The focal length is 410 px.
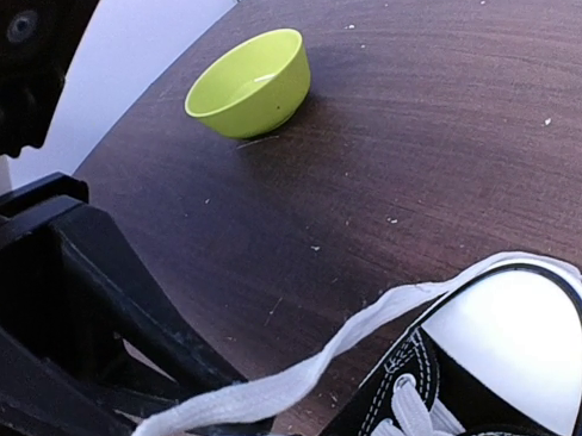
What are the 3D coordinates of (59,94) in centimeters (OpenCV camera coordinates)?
(-5.4, -2.9, 8.1)

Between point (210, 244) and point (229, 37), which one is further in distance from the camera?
point (229, 37)

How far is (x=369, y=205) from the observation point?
9.17 inches

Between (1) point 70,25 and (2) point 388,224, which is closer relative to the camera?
(1) point 70,25

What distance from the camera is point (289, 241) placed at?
24.8 cm

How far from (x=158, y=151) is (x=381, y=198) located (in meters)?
0.29

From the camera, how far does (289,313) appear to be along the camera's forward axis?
0.21 meters

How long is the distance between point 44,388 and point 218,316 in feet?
0.58

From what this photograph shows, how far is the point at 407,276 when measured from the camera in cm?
19.3

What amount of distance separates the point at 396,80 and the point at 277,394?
10.63 inches

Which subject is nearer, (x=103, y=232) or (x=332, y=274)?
(x=103, y=232)

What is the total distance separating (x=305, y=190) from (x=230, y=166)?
91 mm

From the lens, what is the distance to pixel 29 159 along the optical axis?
21.10 inches

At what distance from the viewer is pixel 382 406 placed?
0.12 meters

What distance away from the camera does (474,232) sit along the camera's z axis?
7.39 inches

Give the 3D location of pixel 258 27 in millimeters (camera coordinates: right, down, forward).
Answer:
(-48, -267, 526)

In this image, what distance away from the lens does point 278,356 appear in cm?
20.2

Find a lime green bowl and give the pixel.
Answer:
(249, 83)
